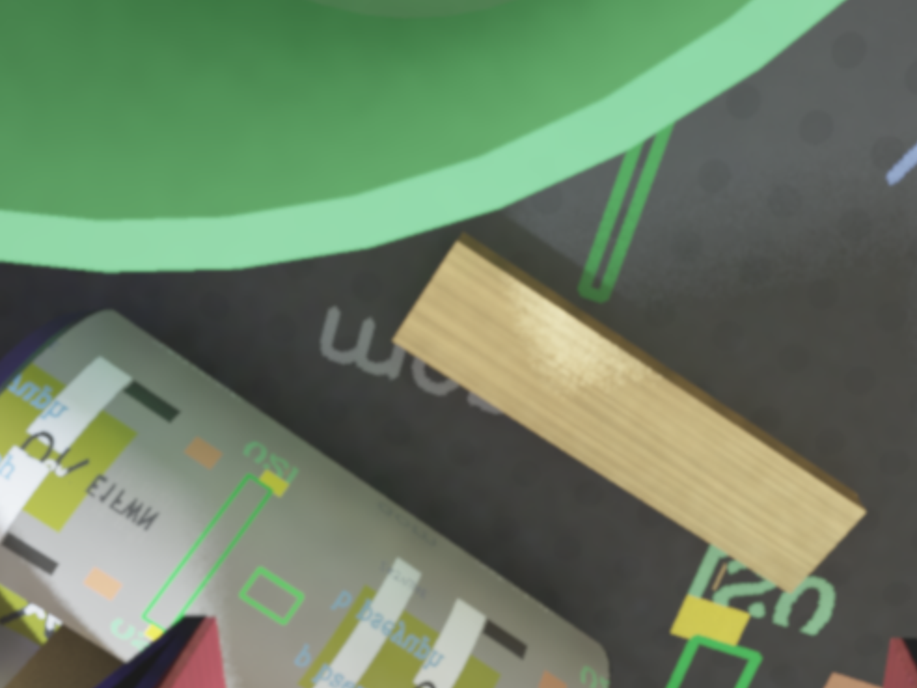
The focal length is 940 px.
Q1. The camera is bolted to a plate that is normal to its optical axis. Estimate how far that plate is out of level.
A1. Approximately 21°

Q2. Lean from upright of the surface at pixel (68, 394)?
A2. Approximately 37°

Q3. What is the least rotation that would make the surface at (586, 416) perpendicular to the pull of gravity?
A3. Approximately 0°

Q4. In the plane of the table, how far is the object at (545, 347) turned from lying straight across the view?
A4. Approximately 32°

